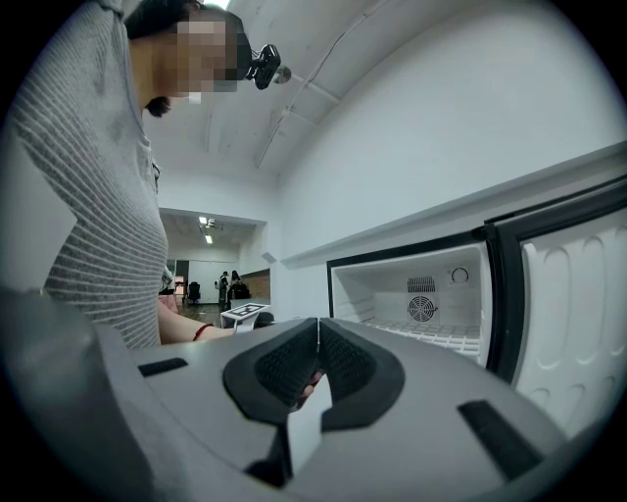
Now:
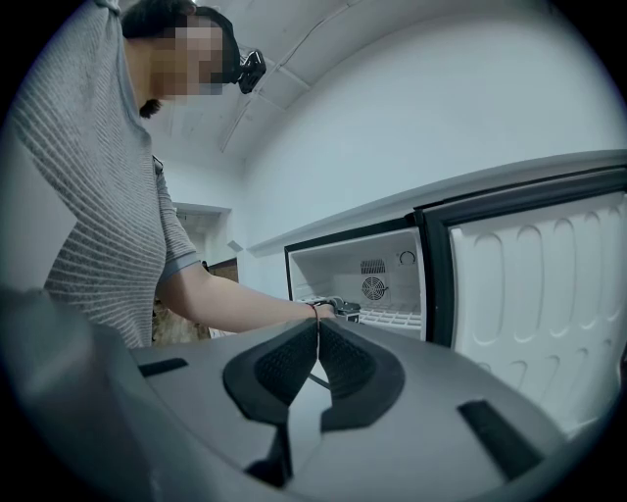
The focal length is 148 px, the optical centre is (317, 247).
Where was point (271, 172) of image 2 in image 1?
[306, 186]
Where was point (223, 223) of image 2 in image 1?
[258, 235]
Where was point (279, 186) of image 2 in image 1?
[314, 200]
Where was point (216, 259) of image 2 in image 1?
[248, 269]
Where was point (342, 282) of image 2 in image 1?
[385, 301]
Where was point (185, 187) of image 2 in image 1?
[223, 201]
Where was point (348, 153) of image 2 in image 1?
[384, 164]
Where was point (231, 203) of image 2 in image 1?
[266, 216]
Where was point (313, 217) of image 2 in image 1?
[349, 230]
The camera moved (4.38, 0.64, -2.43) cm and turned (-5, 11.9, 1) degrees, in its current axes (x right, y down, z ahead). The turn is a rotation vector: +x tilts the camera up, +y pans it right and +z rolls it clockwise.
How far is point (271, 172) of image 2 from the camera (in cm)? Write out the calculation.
In image 1: (306, 186)
Lens distortion: too large to triangulate
Estimated depth ≈ 163.2 cm
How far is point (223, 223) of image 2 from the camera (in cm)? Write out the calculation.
In image 1: (258, 235)
Lens distortion: too large to triangulate
Estimated depth ≈ 312.2 cm
